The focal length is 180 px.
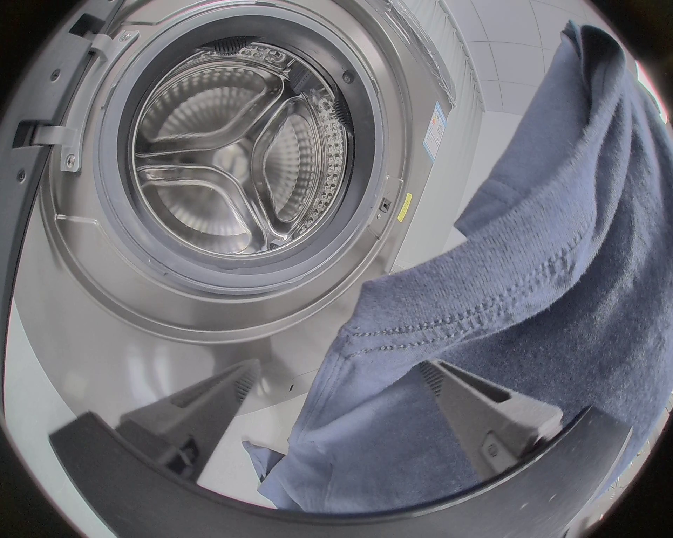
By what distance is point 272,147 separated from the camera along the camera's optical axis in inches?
15.33

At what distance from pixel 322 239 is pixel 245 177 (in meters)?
0.280

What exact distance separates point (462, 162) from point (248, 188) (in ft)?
7.592

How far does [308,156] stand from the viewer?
463mm

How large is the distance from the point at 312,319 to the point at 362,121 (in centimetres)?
31.4

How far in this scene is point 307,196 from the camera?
1.708 ft

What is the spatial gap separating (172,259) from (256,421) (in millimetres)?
367

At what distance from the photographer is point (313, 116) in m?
0.410

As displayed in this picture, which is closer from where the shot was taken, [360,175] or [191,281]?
[191,281]

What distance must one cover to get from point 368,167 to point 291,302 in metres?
0.224

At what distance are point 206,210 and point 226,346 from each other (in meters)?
0.327

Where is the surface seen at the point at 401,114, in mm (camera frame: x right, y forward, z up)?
(103, 224, 244)

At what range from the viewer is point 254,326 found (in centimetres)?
22.8

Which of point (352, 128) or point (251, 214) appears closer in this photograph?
point (352, 128)

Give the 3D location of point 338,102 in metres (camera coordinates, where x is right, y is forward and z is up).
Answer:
(0.004, 0.215, 0.250)

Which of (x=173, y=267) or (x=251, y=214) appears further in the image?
(x=251, y=214)

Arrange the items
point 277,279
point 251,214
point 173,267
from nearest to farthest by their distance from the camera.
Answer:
point 173,267
point 277,279
point 251,214

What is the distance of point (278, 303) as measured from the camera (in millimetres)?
239

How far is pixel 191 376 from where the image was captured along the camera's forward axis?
0.183 metres

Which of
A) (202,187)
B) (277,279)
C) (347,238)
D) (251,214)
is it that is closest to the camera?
(277,279)

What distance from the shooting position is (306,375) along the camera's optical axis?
355 millimetres

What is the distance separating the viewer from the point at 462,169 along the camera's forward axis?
1712mm

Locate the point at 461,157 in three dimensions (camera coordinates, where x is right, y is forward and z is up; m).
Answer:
(1.413, 1.593, 1.252)
